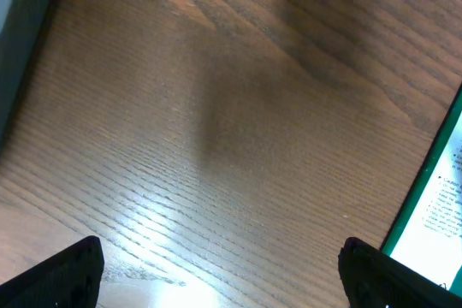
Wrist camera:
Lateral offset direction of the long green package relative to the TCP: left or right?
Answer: right
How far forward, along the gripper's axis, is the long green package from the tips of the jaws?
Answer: 79 mm
